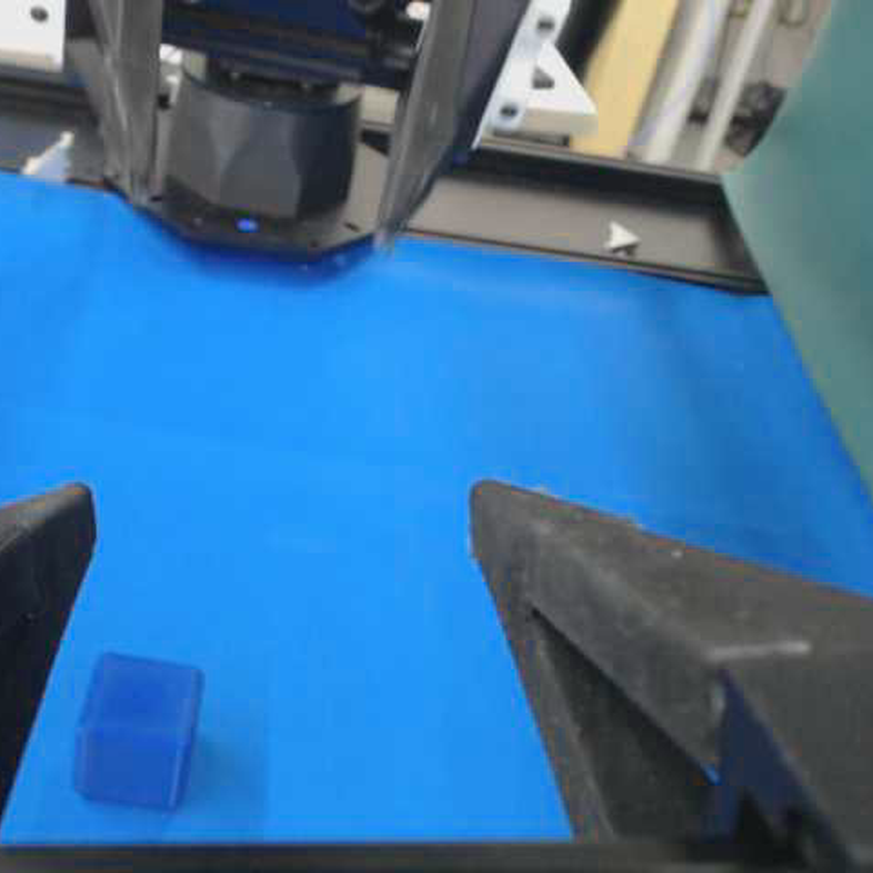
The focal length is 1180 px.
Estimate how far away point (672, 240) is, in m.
0.823
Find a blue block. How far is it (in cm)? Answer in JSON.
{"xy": [139, 719], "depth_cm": 40.0}
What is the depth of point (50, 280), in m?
0.672
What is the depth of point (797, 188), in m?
0.783
